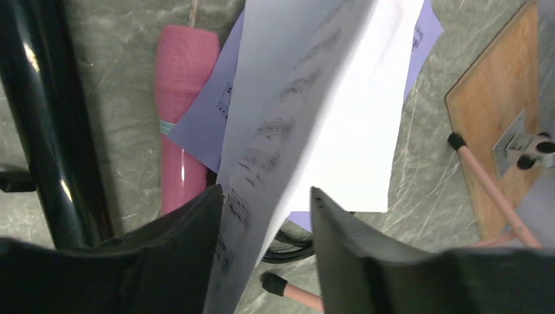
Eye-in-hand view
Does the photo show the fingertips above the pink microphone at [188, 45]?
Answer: no
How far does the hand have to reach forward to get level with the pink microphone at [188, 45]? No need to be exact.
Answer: 3in
